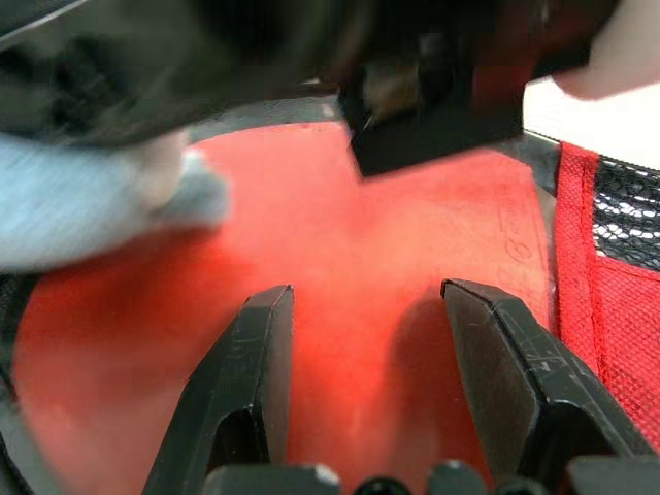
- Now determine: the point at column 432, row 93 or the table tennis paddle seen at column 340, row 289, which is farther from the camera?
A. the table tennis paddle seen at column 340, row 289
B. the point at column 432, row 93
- A
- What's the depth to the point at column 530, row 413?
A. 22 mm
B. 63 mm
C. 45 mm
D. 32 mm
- B
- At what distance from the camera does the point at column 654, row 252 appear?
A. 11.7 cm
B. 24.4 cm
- A
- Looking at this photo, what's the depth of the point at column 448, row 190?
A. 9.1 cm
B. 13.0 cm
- B
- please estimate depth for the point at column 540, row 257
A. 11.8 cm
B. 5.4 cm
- A
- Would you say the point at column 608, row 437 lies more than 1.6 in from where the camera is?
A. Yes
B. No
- A
